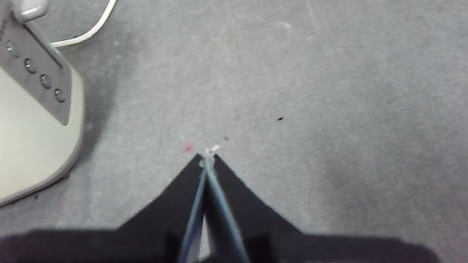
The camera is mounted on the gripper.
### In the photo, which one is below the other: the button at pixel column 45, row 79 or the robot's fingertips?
The robot's fingertips

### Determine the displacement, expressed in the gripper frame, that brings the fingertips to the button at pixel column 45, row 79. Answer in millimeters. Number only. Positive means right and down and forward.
-148, 38, 195

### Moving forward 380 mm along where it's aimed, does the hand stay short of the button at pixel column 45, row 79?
No

